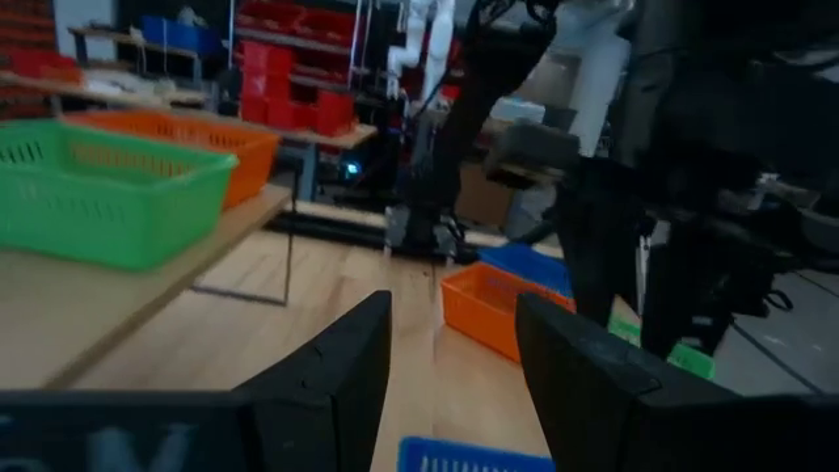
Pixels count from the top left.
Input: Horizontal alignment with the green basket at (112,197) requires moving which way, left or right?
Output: left
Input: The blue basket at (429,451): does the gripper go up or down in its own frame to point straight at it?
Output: down
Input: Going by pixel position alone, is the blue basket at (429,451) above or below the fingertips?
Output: Below
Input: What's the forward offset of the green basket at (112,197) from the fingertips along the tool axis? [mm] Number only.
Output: 132
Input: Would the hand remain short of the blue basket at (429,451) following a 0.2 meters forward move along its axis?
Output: No
